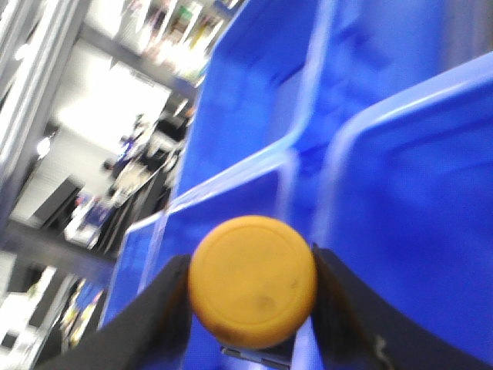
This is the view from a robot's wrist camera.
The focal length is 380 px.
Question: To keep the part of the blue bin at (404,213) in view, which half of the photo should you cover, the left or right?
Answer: Left

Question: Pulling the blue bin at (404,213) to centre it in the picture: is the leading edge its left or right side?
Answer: Left

